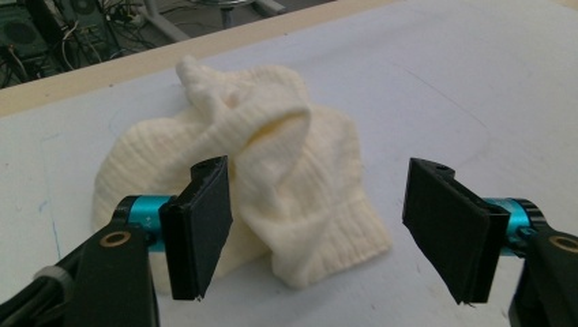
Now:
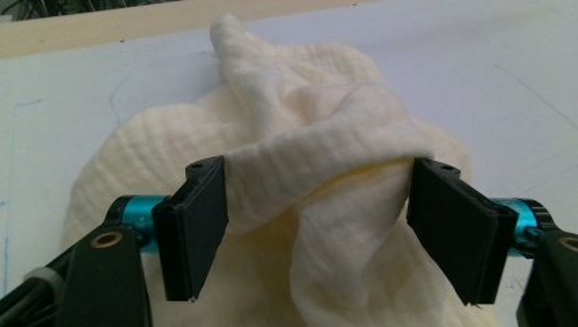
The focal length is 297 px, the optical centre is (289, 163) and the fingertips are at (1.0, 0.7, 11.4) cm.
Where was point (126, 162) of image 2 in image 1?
[128, 155]
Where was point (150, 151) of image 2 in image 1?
[143, 147]
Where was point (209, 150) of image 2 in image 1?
[181, 142]
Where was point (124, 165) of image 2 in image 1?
[127, 157]
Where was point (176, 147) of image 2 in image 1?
[159, 142]
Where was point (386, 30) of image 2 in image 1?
[310, 50]
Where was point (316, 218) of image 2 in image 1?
[244, 160]
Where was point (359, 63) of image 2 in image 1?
[287, 76]
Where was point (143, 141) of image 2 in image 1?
[137, 140]
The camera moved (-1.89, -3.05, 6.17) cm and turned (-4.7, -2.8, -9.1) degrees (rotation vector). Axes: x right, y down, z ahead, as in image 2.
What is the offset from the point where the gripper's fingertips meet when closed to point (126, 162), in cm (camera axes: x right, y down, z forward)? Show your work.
Match in image 1: (128, 155)
Lens distortion: small
With the camera's turn undone = (128, 155) rotated by (4.7, 2.8, 9.1) degrees = (150, 107)
Shift in y = 107 - 162 = -55 px
Pixels from centre = 107 - 163 = -56 px
Depth = (focal length * move down - pixels from centre * move ahead) / shift = (297 * (-3.05) - (-56) * 6.17) / (-55) = (-905.85 - (-345.52)) / (-55) = -560.33 / (-55) = 10.2 cm
Right of the camera = (x - centre x) * depth / focal length = (126 - 289) * 10.2 / 297 = -5.6 cm
Down from the camera = (y - centre y) * depth / focal length = (162 - 163) * 10.2 / 297 = 0.0 cm
Offset = (right, down, depth) - fingertips = (-5.6, 0.0, 10.2) - (1.0, 0.7, 11.4) = (-6.6, -0.7, -1.2) cm
Would the fingertips close on that exact spot? no
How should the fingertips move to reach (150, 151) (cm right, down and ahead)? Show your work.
Match in image 1: (143, 147)
Lens distortion: small
With the camera's turn undone = (143, 147) rotated by (4.7, 2.8, 9.1) degrees = (165, 102)
Shift in y = 102 - 151 = -49 px
Pixels from centre = 102 - 163 = -61 px
Depth = (focal length * move down - pixels from centre * move ahead) / shift = (297 * (-3.05) - (-61) * 6.17) / (-49) = (-905.85 - (-376.37)) / (-49) = -529.48 / (-49) = 10.8 cm
Right of the camera = (x - centre x) * depth / focal length = (150 - 289) * 10.8 / 297 = -5.1 cm
Down from the camera = (y - centre y) * depth / focal length = (151 - 163) * 10.8 / 297 = -0.4 cm
Offset = (right, down, depth) - fingertips = (-5.1, -0.4, 10.8) - (1.0, 0.7, 11.4) = (-6.1, -1.1, -0.6) cm
Would the fingertips close on that exact spot? no
